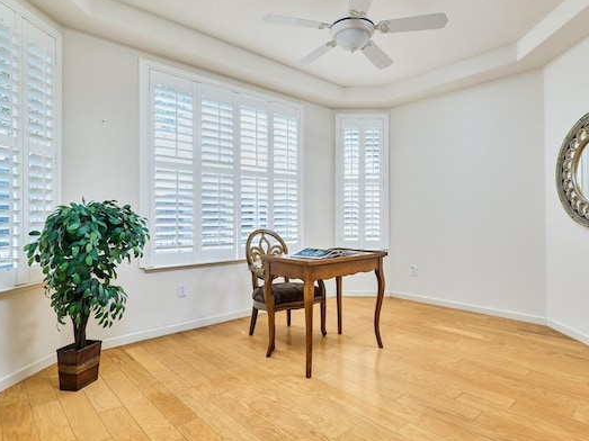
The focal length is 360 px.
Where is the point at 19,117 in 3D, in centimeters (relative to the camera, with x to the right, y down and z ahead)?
(-180, -68, 247)

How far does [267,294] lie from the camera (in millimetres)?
2684

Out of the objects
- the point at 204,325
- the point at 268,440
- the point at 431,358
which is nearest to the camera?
the point at 268,440

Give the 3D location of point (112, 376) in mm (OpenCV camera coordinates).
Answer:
(-1221, 1051, 2516)

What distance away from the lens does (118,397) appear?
2.22 metres

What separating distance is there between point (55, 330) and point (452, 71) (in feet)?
14.4

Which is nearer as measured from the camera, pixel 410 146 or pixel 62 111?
pixel 62 111

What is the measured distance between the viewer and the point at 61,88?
2818 millimetres

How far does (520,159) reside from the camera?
355cm

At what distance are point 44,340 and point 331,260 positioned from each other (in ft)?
6.95

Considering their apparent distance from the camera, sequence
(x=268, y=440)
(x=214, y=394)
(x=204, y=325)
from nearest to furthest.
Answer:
(x=268, y=440)
(x=214, y=394)
(x=204, y=325)

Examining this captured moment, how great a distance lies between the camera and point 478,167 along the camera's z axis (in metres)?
3.90

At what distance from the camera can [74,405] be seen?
7.03 feet

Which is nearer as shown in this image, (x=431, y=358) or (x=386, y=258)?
(x=431, y=358)

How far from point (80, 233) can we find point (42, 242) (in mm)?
228

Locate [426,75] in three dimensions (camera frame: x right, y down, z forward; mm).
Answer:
(1541, -1686, 4027)

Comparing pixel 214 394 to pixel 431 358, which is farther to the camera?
pixel 431 358

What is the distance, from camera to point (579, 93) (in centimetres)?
290

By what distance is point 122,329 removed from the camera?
10.2ft

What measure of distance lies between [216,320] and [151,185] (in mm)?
1471

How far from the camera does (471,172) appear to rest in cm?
396

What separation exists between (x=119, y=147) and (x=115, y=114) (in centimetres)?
28

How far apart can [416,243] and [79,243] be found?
11.9ft
